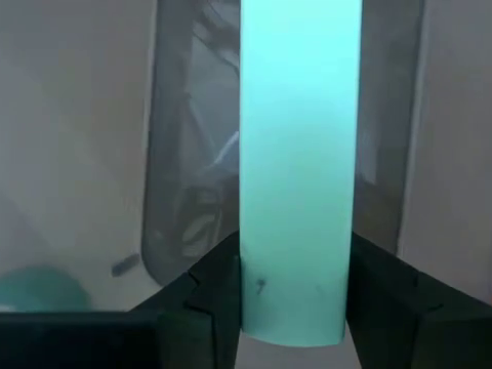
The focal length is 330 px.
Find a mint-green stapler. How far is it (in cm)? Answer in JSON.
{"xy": [297, 154], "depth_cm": 7.9}
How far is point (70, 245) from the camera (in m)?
0.164
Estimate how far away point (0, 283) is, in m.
0.166
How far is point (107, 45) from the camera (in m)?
0.160
